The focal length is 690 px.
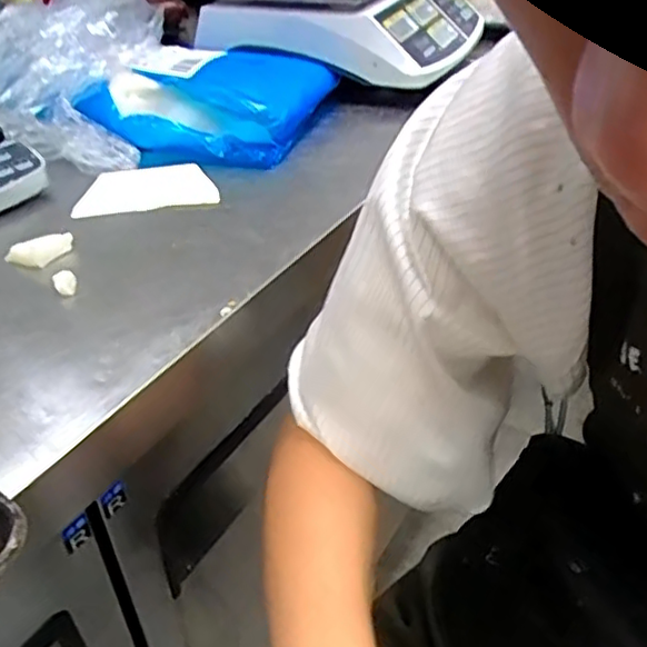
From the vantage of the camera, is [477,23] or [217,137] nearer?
[217,137]

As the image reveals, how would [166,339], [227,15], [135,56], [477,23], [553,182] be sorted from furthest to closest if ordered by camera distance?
[477,23], [227,15], [135,56], [166,339], [553,182]

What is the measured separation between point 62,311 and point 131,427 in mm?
115

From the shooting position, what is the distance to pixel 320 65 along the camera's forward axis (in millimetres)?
730

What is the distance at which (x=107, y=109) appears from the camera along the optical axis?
25.49 inches

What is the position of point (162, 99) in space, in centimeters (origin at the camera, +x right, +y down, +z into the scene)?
(-15.4, -21.5, 66.2)

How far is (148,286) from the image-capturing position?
0.50 meters

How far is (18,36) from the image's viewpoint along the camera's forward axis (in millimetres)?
624

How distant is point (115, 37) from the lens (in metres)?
0.67

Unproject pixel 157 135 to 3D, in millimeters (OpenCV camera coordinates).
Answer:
(-156, -177, 648)

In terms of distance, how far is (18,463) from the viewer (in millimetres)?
362

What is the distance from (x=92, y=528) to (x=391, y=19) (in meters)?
0.59

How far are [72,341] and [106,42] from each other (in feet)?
1.17

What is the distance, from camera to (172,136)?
2.130 feet

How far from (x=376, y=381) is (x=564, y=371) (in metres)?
0.10

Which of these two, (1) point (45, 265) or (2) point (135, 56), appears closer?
(1) point (45, 265)

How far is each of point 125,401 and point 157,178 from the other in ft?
0.93

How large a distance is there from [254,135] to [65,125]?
0.560 feet

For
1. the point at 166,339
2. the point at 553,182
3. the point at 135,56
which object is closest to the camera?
the point at 553,182

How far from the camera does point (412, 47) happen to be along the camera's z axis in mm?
747

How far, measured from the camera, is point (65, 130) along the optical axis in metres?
0.63

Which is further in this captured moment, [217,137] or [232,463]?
[217,137]

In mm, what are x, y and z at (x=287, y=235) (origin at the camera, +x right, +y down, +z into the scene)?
(-29, -71, 553)
